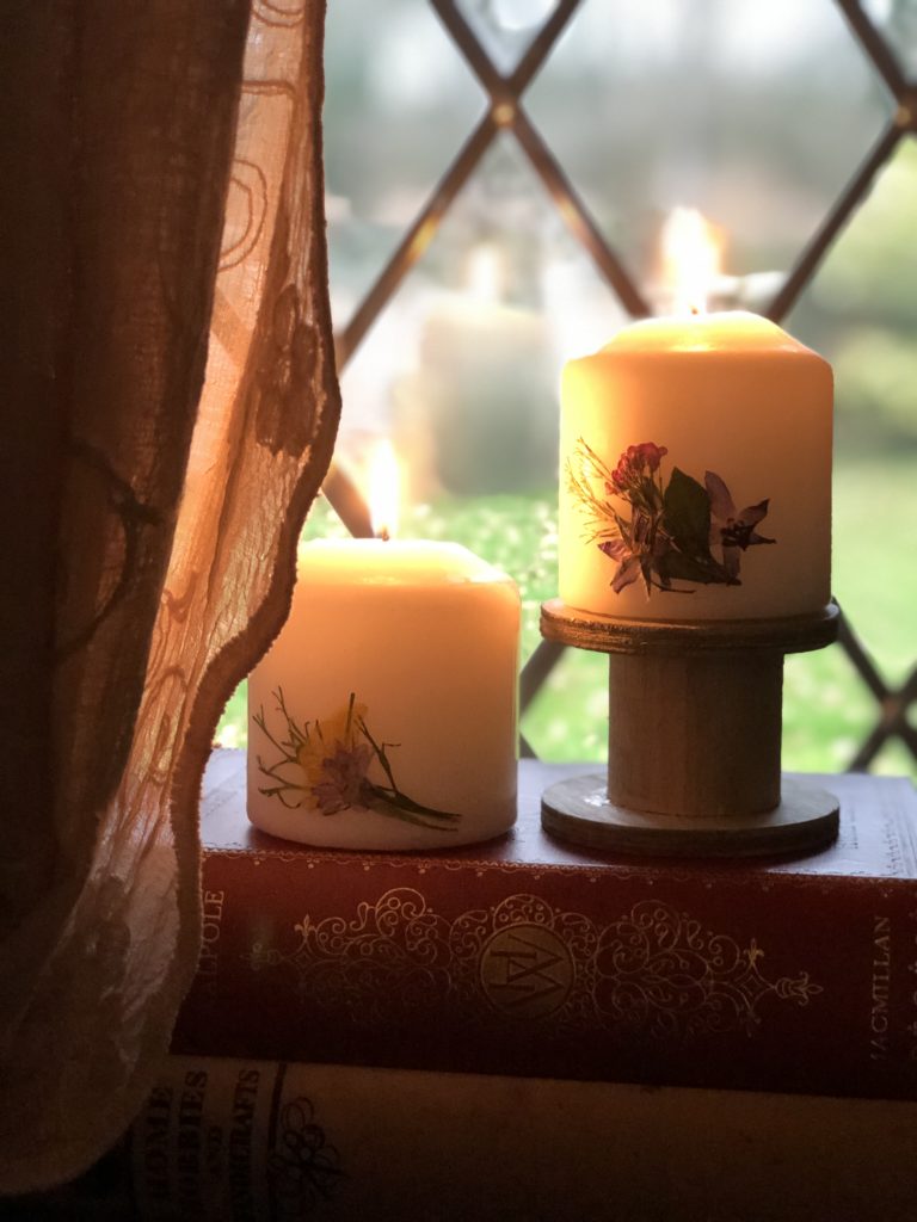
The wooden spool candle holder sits 52.5 cm from the camera.
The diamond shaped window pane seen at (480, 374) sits 66.8 cm from the camera.
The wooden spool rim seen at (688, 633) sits 50.7 cm from the camera.
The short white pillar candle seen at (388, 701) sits 51.6 cm from the camera.
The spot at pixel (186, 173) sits 45.0 cm from the camera.
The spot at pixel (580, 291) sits 66.8 cm from the camera.
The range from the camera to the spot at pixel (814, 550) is 52.3 cm.
